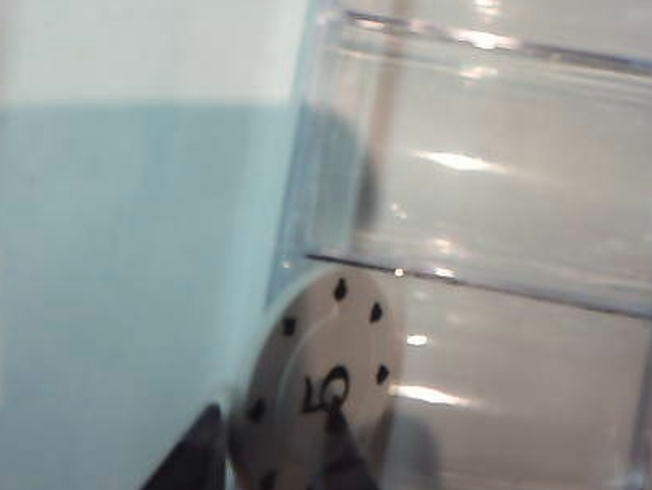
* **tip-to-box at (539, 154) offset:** 45 mm to the right / 10 mm up / 54 mm forward
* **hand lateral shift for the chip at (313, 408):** 5 mm to the right
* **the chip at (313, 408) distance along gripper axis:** 14 mm
